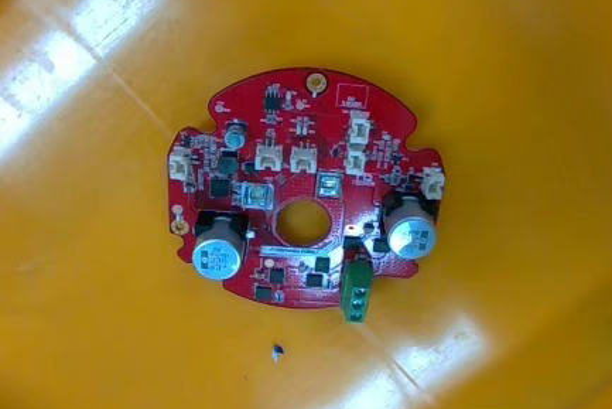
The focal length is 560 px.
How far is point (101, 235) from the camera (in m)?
0.198
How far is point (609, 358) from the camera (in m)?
0.221
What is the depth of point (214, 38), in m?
0.179
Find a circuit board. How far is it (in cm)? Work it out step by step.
Pixel: (304, 188)
Edges: (168, 162), (437, 215)
Size in pixels = √((437 - 168)² + (215 - 162)²) = 274 px
True size ≈ 8.7 cm
Depth = focal length × true size / size in pixels = 560 × 8.7 / 274 = 17.8 cm
